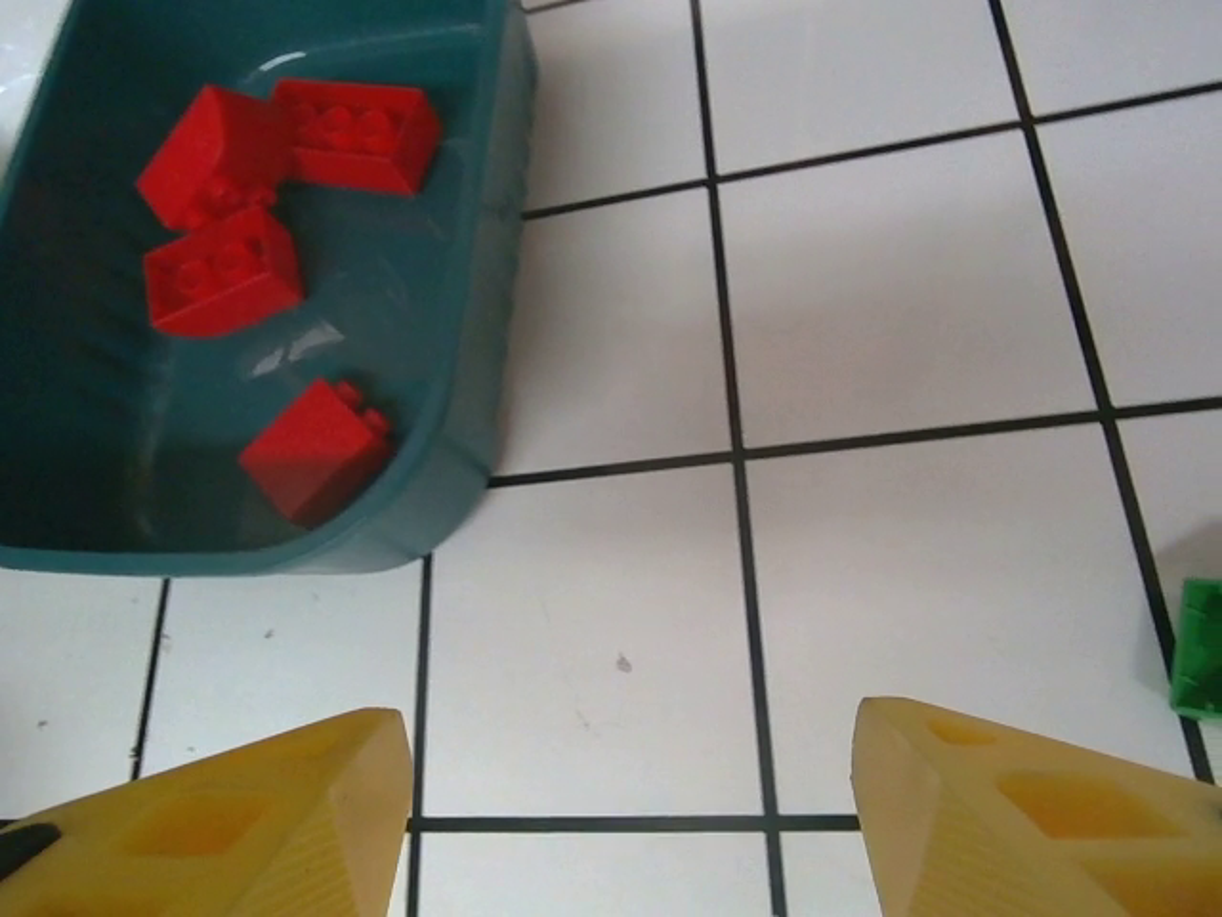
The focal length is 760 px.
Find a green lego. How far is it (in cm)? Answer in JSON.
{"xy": [1198, 648], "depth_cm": 17.3}
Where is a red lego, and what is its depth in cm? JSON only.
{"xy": [367, 138], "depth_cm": 26.7}
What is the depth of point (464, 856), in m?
0.208
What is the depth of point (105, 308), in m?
0.263
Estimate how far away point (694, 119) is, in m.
0.268
